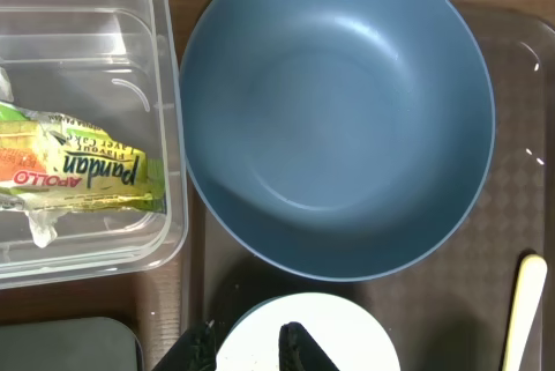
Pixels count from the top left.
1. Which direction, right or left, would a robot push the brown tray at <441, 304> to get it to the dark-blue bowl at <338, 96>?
left
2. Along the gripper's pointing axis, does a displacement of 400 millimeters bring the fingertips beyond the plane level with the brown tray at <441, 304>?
Yes
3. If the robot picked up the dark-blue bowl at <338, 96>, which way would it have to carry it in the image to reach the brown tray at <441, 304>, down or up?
down
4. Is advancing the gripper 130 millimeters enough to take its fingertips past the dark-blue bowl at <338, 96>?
No
